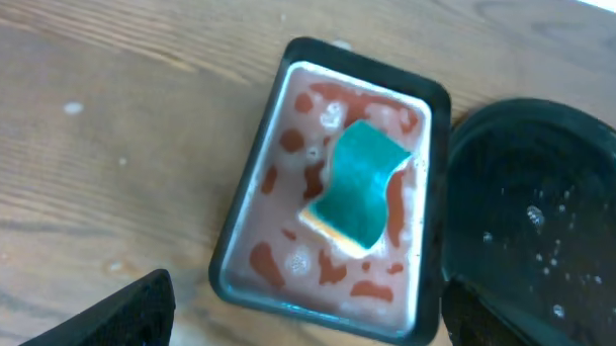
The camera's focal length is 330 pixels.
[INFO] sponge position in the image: (359, 187)
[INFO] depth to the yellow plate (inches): No yellow plate visible
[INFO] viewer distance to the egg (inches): Egg not found
